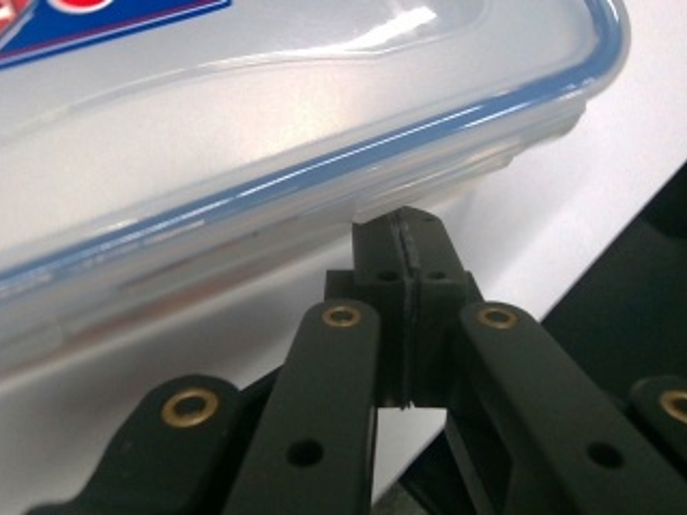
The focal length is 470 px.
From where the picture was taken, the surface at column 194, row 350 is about 13.3 cm away.
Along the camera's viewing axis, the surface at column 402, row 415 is 13.6 cm out.
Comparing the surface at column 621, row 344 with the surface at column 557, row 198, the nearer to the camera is the surface at column 557, row 198.
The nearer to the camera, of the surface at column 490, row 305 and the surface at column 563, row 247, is the surface at column 490, row 305.
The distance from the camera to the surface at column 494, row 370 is 6.5 cm.
